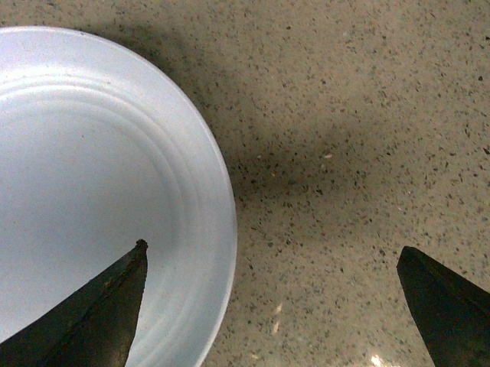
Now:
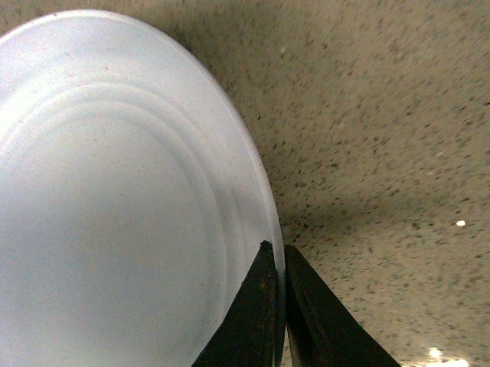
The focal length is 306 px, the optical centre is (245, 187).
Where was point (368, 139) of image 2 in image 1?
[352, 172]
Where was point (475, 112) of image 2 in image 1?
[441, 161]
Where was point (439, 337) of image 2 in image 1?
[389, 351]
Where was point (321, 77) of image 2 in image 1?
[317, 110]
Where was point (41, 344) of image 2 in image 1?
hidden
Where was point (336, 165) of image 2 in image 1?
[321, 192]
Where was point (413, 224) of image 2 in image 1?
[381, 252]
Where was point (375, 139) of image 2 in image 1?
[358, 173]
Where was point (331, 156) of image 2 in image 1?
[318, 183]
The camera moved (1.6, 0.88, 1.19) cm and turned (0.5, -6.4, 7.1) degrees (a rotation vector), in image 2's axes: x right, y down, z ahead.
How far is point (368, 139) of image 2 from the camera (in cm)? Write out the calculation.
In image 1: (352, 172)
Lens distortion: small
Without the rotation = (352, 172) rotated by (-0.5, 6.4, -7.1) degrees = (389, 158)
Disparity in x = 389 - 368 = 21 px
Pixels from centre = 389 - 245 = 144 px
Depth = (focal length * move right - pixels from centre * move ahead) / disparity = (306 * 1.6 - 144 * 1.19) / 21 = (489.6 - 171.36) / 21 = 318.24 / 21 = 15.2 cm
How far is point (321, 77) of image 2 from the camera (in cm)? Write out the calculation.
In image 1: (317, 110)
Lens distortion: small
Without the rotation = (317, 110) rotated by (-0.5, 6.4, -7.1) degrees = (344, 100)
Disparity in x = 344 - 321 = 23 px
Pixels from centre = 344 - 245 = 99 px
Depth = (focal length * move right - pixels from centre * move ahead) / disparity = (306 * 1.6 - 99 * 1.19) / 23 = (489.6 - 117.81) / 23 = 371.79 / 23 = 16.2 cm
